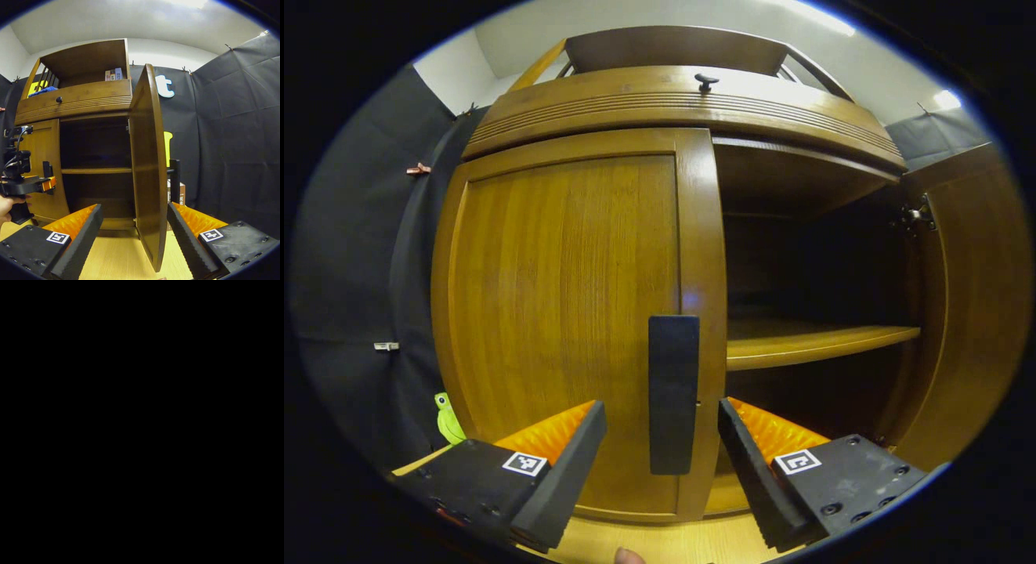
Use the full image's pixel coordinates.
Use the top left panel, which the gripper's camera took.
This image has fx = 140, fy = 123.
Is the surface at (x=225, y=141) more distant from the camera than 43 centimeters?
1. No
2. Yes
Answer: 2.
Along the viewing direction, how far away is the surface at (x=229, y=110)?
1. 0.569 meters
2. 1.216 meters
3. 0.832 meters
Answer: 3.
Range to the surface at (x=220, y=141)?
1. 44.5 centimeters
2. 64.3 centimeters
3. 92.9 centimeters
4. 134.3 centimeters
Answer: 3.
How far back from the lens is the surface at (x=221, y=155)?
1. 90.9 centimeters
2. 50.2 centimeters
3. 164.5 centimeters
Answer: 1.
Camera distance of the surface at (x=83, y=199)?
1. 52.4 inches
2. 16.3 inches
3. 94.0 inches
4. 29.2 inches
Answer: 4.
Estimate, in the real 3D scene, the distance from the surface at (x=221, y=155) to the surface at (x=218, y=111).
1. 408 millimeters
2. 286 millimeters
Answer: 1.
